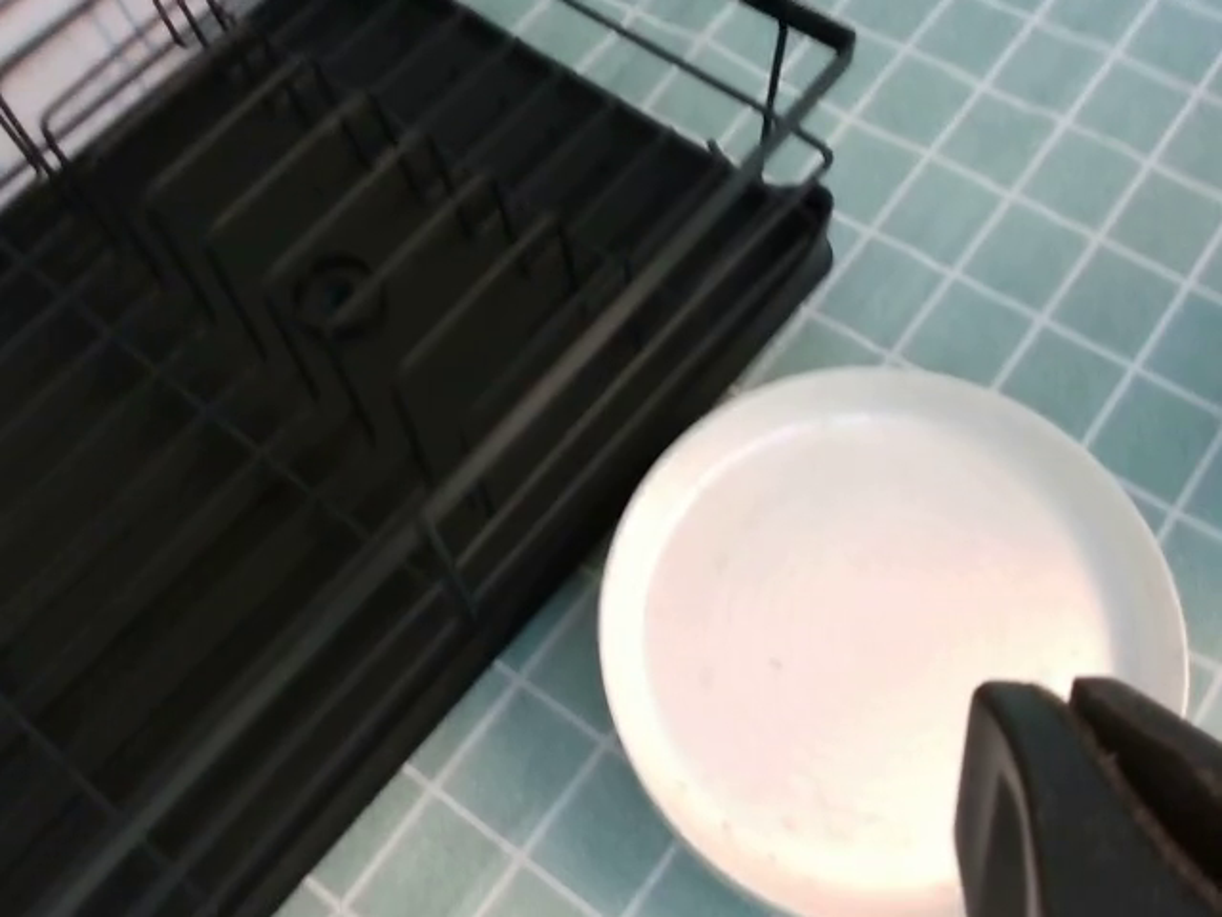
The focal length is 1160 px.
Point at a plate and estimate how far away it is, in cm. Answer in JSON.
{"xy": [860, 612], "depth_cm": 40.3}
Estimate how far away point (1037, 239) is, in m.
0.484
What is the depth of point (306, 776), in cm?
38.7
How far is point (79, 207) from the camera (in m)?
0.527
